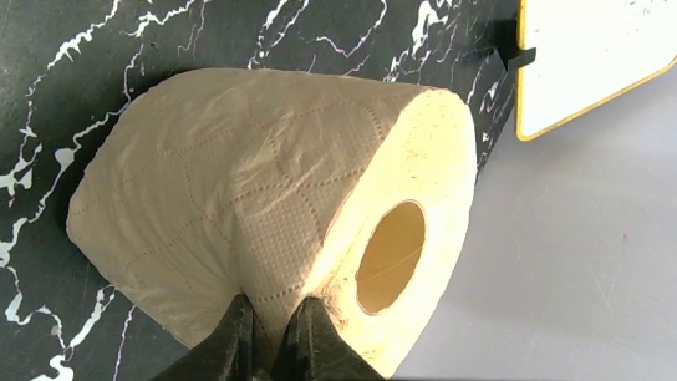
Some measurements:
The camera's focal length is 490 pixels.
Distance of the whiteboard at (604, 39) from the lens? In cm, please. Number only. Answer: 48.6
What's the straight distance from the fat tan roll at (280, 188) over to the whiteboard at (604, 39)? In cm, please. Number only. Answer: 50.8
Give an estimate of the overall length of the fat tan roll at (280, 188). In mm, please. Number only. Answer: 149
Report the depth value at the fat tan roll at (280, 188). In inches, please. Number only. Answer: 5.1
